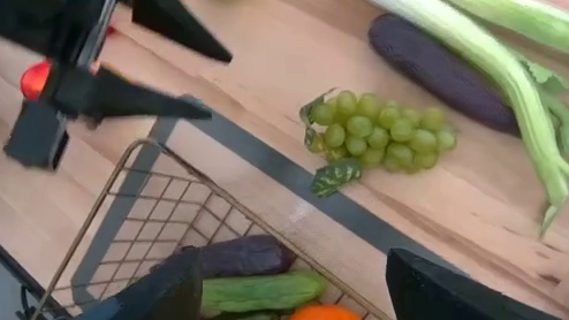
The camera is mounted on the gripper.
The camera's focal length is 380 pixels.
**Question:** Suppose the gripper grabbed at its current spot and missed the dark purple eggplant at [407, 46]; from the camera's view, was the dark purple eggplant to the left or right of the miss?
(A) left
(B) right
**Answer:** B

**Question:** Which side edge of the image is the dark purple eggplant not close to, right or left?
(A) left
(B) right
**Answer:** A

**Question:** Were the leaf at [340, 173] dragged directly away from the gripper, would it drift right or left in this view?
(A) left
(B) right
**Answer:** B

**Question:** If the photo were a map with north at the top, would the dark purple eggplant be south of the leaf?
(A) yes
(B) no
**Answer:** B

